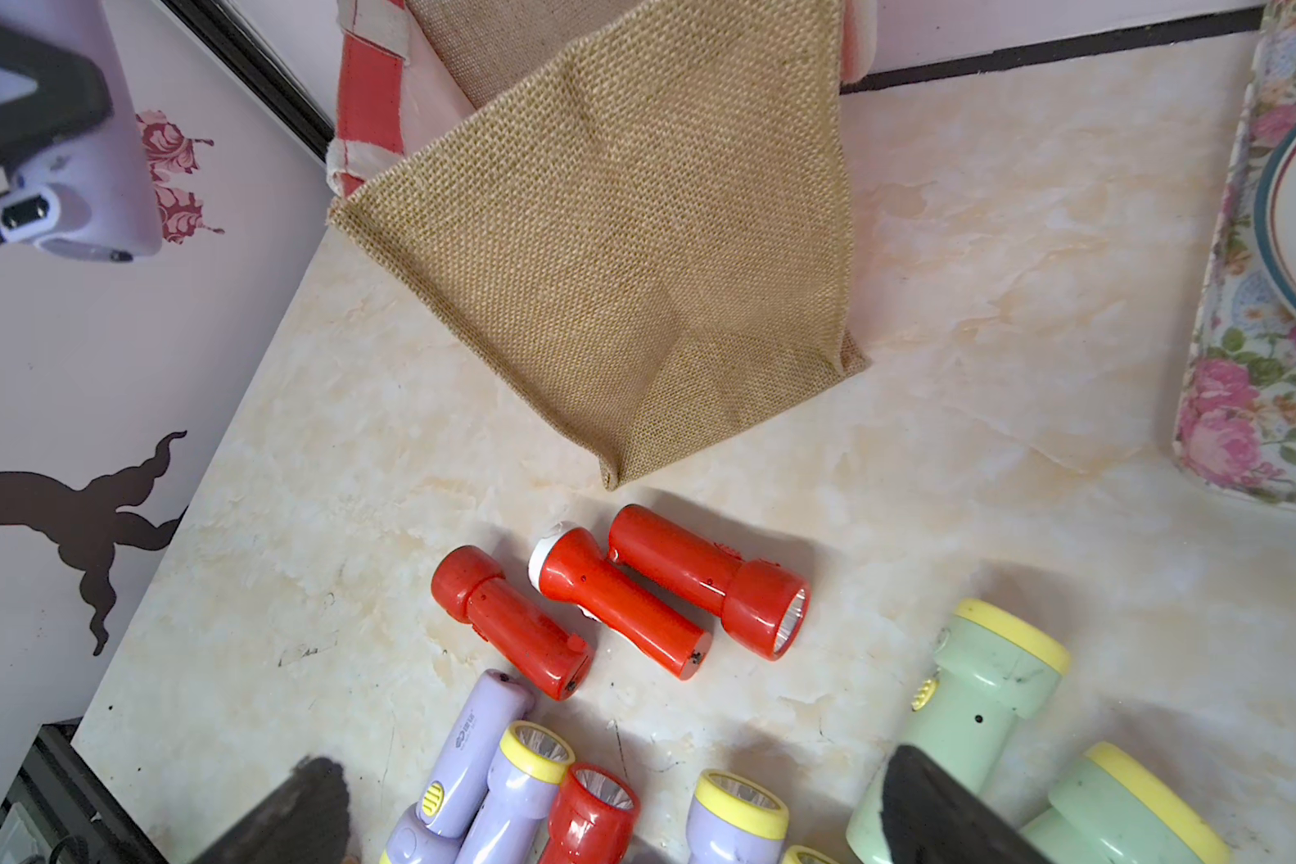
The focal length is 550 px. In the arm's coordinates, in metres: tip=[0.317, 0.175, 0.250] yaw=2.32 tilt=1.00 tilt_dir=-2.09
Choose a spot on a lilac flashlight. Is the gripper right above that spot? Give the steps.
Lilac flashlight: pixel (532, 759)
Going straight down, the gripper lands at: (807, 779)
Error right in the picture ≈ -0.145 m
Error up in the picture ≈ 0.007 m
Picture right, in the arm's axes = (cos(yaw), sin(yaw)) = (cos(2.32), sin(2.32)) = (-0.681, 0.732)
Picture up, in the arm's axes = (-sin(yaw), cos(yaw)) = (-0.732, -0.681)
Move = error right * picture right + error up * picture up = -0.145 * (-0.681, 0.732) + 0.007 * (-0.732, -0.681) = (0.094, -0.111) m
New position = tip + move = (0.317, 0.175) + (0.094, -0.111) = (0.411, 0.064) m
Length of the move = sqrt(0.094^2 + (-0.111)^2) = 0.145 m
Lined up (within 0.02 m)? 0.145 >= 0.02, so no
